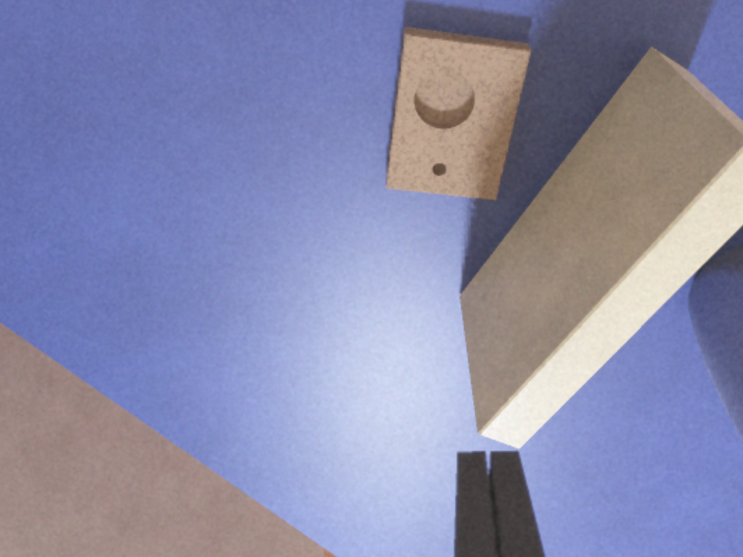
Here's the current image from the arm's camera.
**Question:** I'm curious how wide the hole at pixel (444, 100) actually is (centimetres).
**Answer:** about 2 centimeters

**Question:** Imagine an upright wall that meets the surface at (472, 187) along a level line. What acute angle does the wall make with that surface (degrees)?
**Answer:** about 90°

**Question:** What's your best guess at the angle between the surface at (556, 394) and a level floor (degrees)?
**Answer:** about 0°

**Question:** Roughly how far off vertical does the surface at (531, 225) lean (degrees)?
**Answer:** about 0°

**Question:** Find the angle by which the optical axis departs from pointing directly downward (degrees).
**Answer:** about 37°

